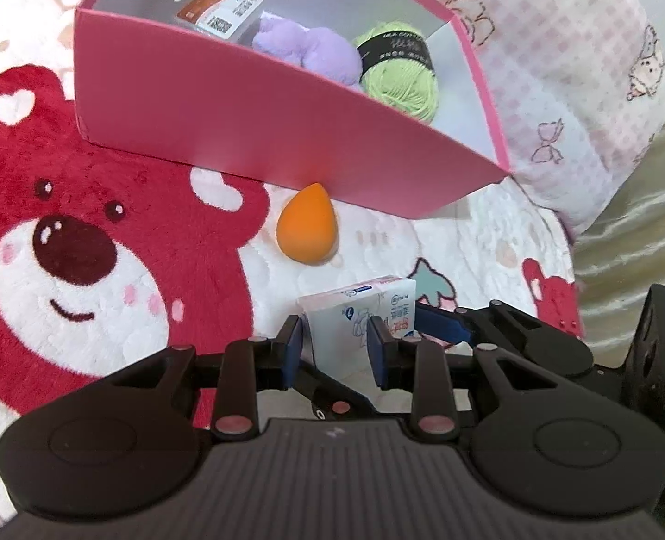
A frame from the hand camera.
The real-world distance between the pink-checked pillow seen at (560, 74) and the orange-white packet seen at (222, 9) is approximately 0.404 metres.
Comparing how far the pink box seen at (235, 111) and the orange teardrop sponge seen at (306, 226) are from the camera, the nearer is the pink box.
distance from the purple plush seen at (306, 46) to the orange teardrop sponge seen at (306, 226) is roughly 0.163 metres
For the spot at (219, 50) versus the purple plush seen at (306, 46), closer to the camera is the spot at (219, 50).
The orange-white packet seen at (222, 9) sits 0.205 metres from the camera.
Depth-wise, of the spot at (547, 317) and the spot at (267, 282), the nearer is the spot at (267, 282).
